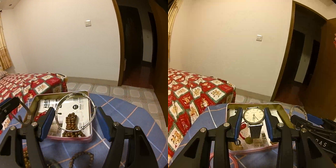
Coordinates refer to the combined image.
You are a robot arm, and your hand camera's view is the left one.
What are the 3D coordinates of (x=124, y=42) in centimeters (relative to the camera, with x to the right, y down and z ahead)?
(58.8, -59.0, 91.5)

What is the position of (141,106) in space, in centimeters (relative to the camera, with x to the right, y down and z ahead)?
(81.4, 29.6, 87.0)

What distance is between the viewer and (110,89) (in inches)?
50.32

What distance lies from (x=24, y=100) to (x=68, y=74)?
1274 millimetres

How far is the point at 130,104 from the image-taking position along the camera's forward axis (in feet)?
0.76

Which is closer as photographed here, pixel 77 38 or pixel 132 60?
pixel 77 38

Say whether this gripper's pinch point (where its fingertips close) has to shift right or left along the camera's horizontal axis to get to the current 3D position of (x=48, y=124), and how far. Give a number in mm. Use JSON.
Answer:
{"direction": "left", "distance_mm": 27}

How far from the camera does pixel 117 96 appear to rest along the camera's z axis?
1.12 metres

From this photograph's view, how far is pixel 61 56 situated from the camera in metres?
1.37

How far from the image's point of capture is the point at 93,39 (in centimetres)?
104.1

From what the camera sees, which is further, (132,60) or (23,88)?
(132,60)

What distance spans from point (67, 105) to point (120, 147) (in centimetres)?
23.6

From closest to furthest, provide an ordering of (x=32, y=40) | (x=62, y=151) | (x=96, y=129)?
1. (x=62, y=151)
2. (x=96, y=129)
3. (x=32, y=40)

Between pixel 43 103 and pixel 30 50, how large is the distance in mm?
1888

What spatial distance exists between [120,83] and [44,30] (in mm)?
1734

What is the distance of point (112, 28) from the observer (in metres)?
0.86

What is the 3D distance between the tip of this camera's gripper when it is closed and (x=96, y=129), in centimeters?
11.1

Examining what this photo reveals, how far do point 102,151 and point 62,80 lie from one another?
0.48 metres

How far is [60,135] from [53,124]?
4.6 cm

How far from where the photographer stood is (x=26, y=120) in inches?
6.77

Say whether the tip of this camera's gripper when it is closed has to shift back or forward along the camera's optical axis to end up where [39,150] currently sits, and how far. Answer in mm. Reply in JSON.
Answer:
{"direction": "back", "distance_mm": 89}

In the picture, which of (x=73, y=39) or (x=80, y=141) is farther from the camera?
(x=73, y=39)

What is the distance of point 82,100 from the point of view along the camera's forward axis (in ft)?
0.88

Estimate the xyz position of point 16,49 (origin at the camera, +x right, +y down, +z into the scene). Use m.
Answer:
(-1.825, -1.016, 1.430)

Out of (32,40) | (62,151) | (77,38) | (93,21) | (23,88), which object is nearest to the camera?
(62,151)

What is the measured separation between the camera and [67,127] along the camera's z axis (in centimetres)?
18.4

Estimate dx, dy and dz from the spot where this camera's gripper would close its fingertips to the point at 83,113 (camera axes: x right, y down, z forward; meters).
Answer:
(0.014, 0.048, 0.104)
